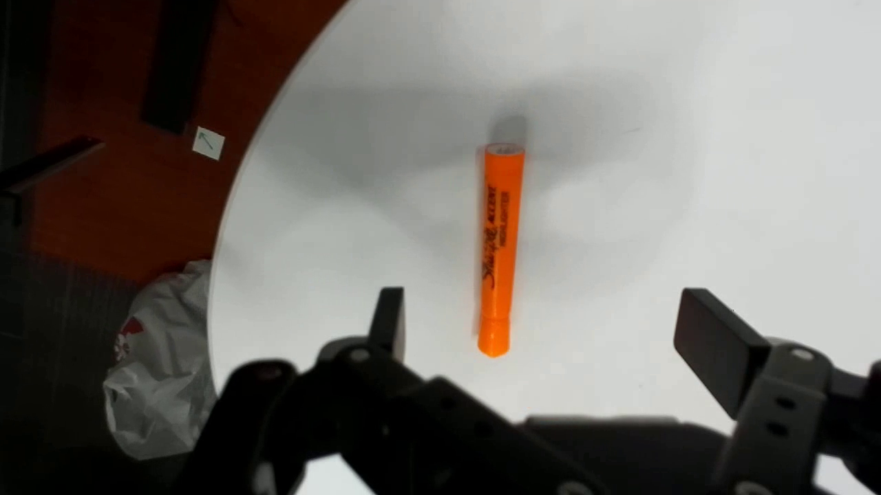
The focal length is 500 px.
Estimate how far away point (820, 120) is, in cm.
23.8
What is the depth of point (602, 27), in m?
0.215
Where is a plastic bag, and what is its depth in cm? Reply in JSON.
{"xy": [165, 372], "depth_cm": 86.2}
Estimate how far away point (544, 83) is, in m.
0.225
